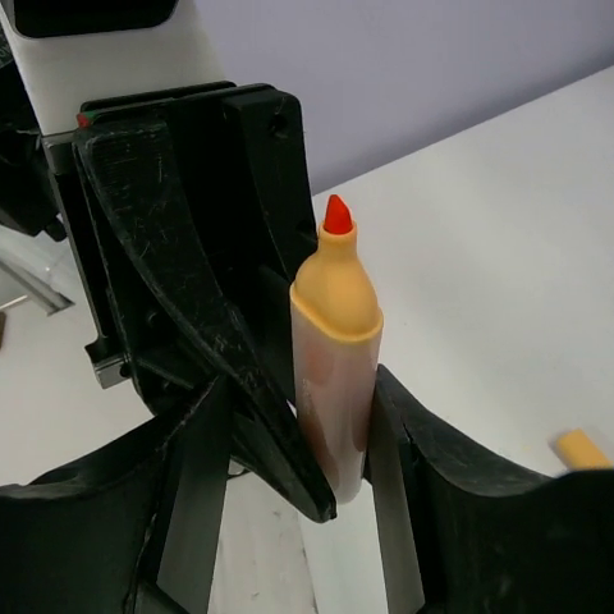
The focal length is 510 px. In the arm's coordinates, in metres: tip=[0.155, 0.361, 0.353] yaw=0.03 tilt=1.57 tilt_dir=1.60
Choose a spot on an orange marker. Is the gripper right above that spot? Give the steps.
Orange marker: pixel (337, 319)
Where the gripper would land: (441, 592)
Gap right in the picture ≈ 0.023 m (measured in the arm's xy plane; from this camera angle, the point appears left of the landing spot)
Gap up in the picture ≈ -0.015 m (measured in the arm's xy plane; from this camera angle, the point appears above the landing spot)
Picture right, in the arm's axes = (cos(yaw), sin(yaw)) = (cos(0.03), sin(0.03)) = (1.000, 0.030)
Picture up, in the arm's axes = (-sin(yaw), cos(yaw)) = (-0.030, 1.000)
Move = gap right · picture right + gap up · picture up = 0.023 · (1.000, 0.030) + (-0.015) · (-0.030, 1.000) = (0.023, -0.014) m
Goal = tip + move = (0.155, 0.361) + (0.023, -0.014) = (0.178, 0.347) m
Distance to move = √(0.023² + (-0.014)²) = 0.027 m
Lined up (within 0.02 m)? 0.027 ≥ 0.02, so no
